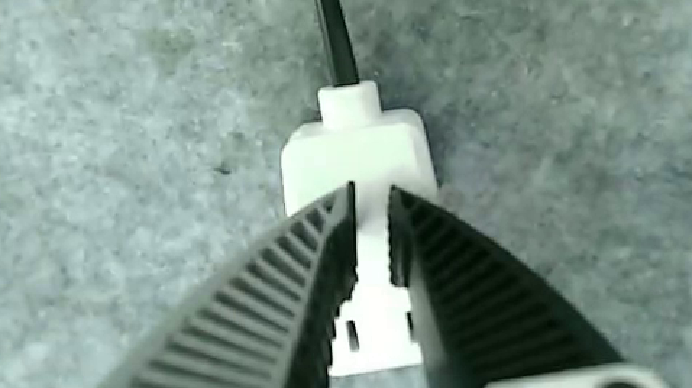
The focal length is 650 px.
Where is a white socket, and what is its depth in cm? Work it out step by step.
Position in the image: (359, 155)
Edge pixels: (344, 87), (388, 367)
Apparent span = √((388 − 344)² + (367 − 87)²) = 283 px
Real span ≈ 5.5 cm
Distance = focal length × real span / apparent span = 650 × 5.5 / 283 = 12.6 cm
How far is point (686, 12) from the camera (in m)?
0.12
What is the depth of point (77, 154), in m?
0.13
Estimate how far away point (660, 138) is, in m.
0.12
